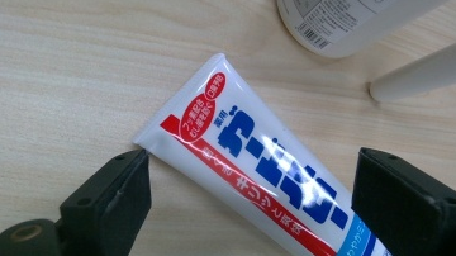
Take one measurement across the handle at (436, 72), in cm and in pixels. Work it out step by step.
Actual size: about 1.8 cm
Endpoints: (428, 54), (443, 87)
Size in pixels = sqrt((443 - 428)^2 + (87 - 54)^2) = 36 px
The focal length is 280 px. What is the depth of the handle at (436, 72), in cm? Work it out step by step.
Depth = focal length * actual size / size in pixels = 280 * 1.8 / 36 = 14.0 cm
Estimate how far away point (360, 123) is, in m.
0.179
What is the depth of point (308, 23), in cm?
15.0
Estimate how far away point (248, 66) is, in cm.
15.5
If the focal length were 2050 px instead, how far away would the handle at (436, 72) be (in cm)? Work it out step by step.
Depth = focal length * actual size / size in pixels = 2050 * 1.8 / 36 = 102.5 cm
